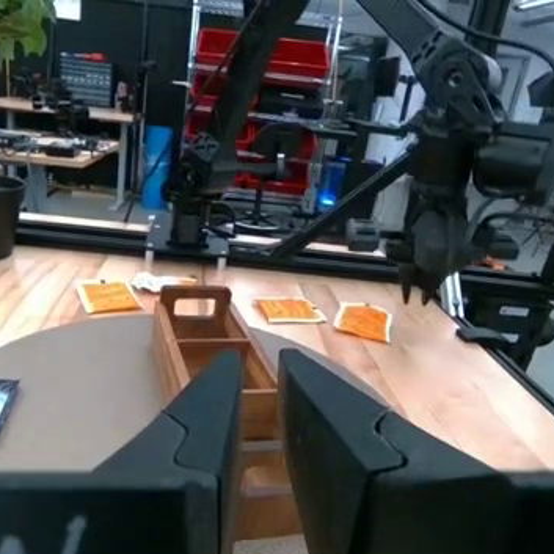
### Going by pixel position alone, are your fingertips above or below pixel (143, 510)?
above

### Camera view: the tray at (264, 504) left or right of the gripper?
right

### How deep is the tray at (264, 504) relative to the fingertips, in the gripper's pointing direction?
about 13.9 cm

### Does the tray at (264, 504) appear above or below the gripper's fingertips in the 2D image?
below

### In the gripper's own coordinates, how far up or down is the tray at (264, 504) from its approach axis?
down: 16.6 cm

